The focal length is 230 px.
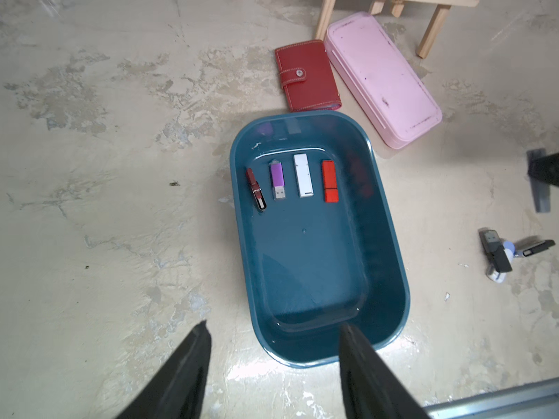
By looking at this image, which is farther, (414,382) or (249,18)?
(249,18)

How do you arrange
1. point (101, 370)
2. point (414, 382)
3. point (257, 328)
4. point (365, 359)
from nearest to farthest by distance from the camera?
point (365, 359)
point (257, 328)
point (101, 370)
point (414, 382)

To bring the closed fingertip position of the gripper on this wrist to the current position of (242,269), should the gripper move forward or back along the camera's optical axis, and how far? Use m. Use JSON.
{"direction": "forward", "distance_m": 0.196}

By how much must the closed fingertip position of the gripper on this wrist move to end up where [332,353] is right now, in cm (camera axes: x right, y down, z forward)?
(4.9, 7.8, 12.7)

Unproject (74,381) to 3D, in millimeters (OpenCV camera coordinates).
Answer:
(-218, 172, 252)

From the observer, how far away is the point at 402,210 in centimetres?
33.1

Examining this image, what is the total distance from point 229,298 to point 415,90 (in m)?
0.37

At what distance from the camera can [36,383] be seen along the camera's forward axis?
248mm

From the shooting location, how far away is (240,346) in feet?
0.90

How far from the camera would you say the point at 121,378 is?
0.846 feet

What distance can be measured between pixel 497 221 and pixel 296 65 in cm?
36.5

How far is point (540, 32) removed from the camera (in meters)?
0.43

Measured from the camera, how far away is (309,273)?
297 mm

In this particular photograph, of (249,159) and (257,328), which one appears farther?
(249,159)

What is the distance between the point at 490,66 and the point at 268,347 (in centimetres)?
54.4

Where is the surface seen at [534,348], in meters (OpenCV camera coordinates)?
(0.338, 0.173, 0.316)

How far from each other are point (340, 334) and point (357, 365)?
18 mm

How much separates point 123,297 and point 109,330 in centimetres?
3.5

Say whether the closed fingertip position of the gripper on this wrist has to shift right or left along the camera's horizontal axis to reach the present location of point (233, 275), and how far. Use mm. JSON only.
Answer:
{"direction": "left", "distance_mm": 57}

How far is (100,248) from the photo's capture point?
0.917 ft

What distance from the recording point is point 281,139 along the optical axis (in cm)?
30.8

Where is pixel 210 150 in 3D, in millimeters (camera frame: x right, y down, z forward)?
(-94, -76, 318)

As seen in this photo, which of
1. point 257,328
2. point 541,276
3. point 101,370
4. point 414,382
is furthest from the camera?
point 541,276

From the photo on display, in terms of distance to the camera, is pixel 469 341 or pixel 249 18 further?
pixel 249 18

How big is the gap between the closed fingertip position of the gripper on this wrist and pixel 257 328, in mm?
136

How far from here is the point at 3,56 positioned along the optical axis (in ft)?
1.02

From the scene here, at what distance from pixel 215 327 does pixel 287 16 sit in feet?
1.45
